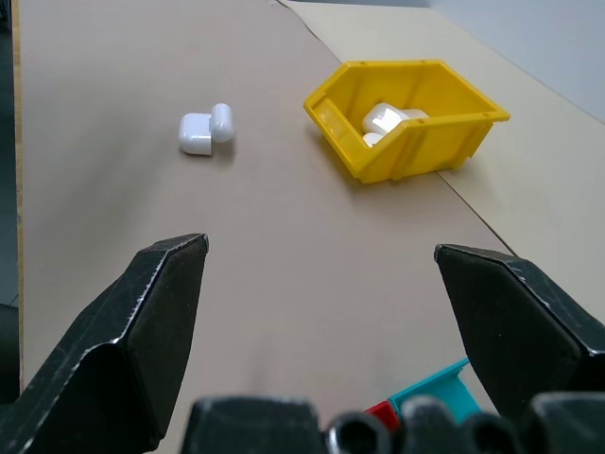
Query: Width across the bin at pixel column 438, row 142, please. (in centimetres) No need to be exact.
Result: 15 cm
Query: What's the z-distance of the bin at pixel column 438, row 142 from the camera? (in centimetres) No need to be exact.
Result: 34 cm
